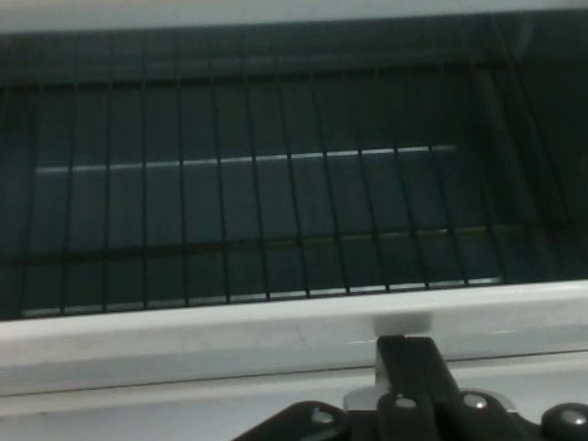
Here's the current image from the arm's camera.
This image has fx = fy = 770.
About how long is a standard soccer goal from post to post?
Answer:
A standard full-size soccer goal is about 7.3 metres (24 feet) wide between the posts.
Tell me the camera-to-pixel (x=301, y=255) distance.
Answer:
17.4 in
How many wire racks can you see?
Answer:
There is one wire rack.
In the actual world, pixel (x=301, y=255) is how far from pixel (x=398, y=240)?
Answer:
2.3 in
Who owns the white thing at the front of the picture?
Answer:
I can't tell from the photo who owns it.
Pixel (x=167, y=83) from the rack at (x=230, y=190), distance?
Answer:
3.6 in
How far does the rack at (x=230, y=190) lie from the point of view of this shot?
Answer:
18.4 in
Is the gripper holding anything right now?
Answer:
Nothing that can be seen
